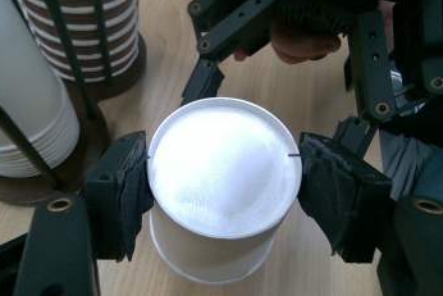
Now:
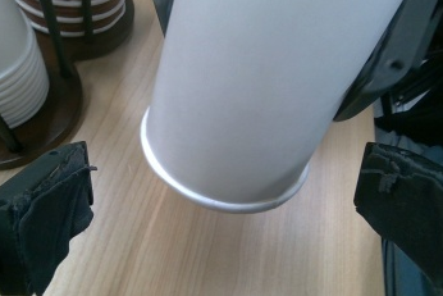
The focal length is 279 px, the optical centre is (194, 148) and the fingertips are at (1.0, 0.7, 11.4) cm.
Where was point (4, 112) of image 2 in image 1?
[46, 157]
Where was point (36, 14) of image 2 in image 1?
[64, 67]
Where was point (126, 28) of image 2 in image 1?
[140, 67]
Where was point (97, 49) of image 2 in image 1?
[117, 88]
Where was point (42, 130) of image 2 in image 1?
[77, 168]
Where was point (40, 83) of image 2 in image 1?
[73, 129]
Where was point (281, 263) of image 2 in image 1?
[294, 271]
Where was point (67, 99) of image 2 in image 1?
[95, 138]
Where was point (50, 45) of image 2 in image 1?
[77, 91]
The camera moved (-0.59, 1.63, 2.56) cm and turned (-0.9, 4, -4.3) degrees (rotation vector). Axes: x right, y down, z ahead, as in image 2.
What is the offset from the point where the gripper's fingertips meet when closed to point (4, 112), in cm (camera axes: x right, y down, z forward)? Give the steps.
Same point in image 1: (46, 157)
Lens distortion: small
Without the rotation = (46, 157) rotated by (0.9, -4, 4.3) degrees = (20, 141)
Shift in y = 141 - 112 = 29 px
Pixels from centre = 141 - 148 = -7 px
Depth = (focal length * move down - pixels from centre * move ahead) / shift = (279 * 1.63 - (-7) * 2.56) / 29 = (454.77 - (-17.92)) / 29 = 472.69 / 29 = 16.3 cm
Right of the camera = (x - centre x) * depth / focal length = (4 - 194) * 16.3 / 279 = -11.1 cm
Down from the camera = (y - centre y) * depth / focal length = (112 - 148) * 16.3 / 279 = -2.1 cm
From the fingertips = (right, down, depth) - fingertips = (-11.1, -2.1, 16.3) - (1.0, 0.7, 11.4) = (-12.1, -2.8, 4.9) cm
Between the fingers? no
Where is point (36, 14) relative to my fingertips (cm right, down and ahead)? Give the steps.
Same point in image 1: (64, 67)
Lens distortion: small
Without the rotation = (64, 67) rotated by (0.9, -4, 4.3) degrees = (46, 49)
Shift in y = 49 - 14 = 35 px
Pixels from centre = 49 - 148 = -99 px
Depth = (focal length * move down - pixels from centre * move ahead) / shift = (279 * 1.63 - (-99) * 2.56) / 35 = (454.77 - (-253.44)) / 35 = 708.21 / 35 = 20.2 cm
Right of the camera: about -11.6 cm
Down from the camera: about -9.8 cm
From the fingertips = (right, down, depth) - fingertips = (-11.6, -9.8, 20.2) - (1.0, 0.7, 11.4) = (-12.6, -10.5, 8.8) cm
Between the fingers? no
